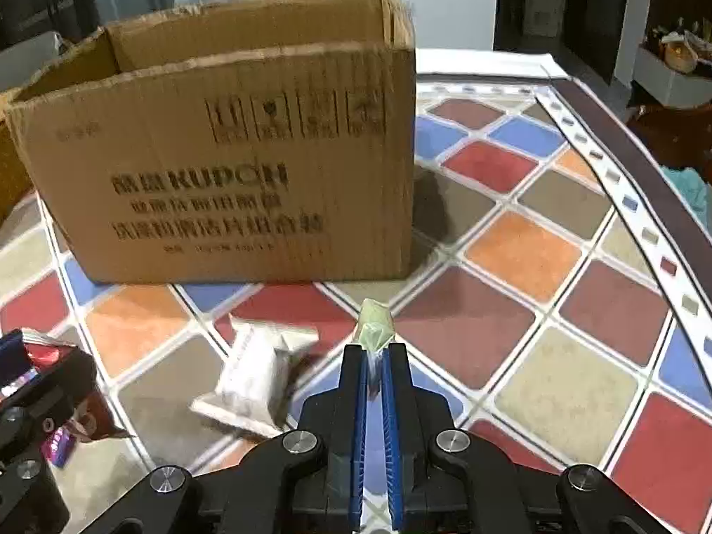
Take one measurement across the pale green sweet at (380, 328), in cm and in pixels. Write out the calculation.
Actual size ≈ 1.3 cm
Edge pixels: (356, 321), (396, 334)
Size in pixels = √((396 - 356)² + (334 - 321)²) = 42 px
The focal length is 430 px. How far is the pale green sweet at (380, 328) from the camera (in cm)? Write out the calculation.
Distance = focal length × actual size / size in pixels = 430 × 1.3 / 42 = 13.3 cm
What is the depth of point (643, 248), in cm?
28.5
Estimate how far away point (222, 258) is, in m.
0.254
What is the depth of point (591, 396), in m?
0.204
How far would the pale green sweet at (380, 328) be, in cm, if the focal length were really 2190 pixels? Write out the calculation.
Distance = focal length × actual size / size in pixels = 2190 × 1.3 / 42 = 67.8 cm
